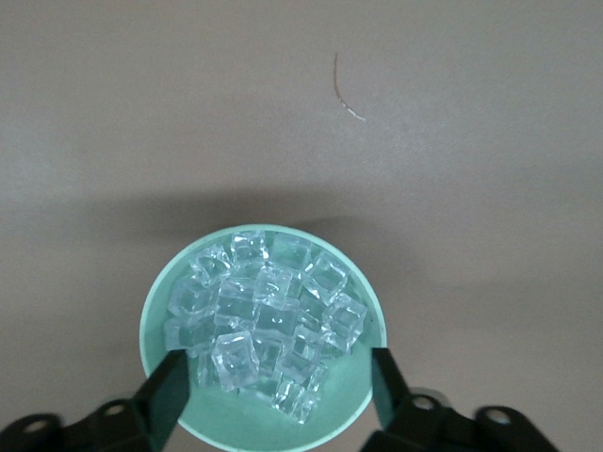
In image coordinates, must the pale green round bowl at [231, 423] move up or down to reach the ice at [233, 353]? up
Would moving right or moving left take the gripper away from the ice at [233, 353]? right
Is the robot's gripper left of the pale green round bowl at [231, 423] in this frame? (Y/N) N
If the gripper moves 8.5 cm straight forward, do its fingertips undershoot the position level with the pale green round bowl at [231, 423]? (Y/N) N
